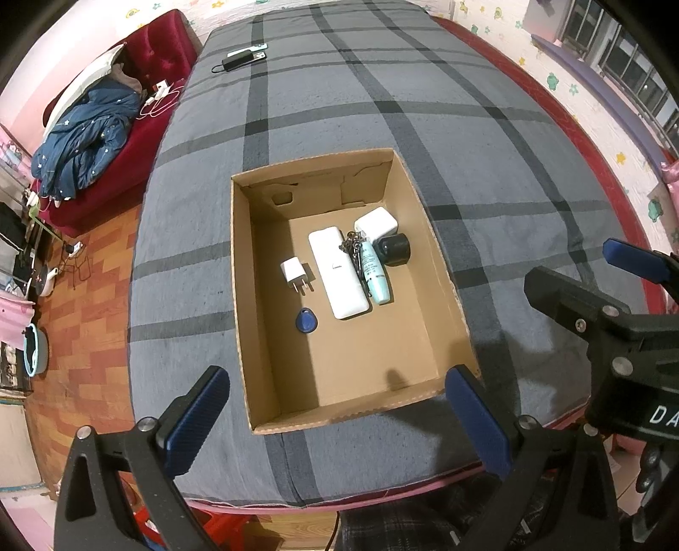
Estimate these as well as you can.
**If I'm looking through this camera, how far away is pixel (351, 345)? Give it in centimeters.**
Approximately 33.4 centimeters

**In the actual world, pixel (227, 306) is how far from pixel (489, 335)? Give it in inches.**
Approximately 15.0 inches

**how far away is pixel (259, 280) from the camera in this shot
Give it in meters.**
Approximately 0.362 meters

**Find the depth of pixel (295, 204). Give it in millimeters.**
Approximately 372 millimeters

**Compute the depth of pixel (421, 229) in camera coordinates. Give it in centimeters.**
Approximately 28.8 centimeters

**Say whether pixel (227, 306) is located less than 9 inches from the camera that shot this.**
No

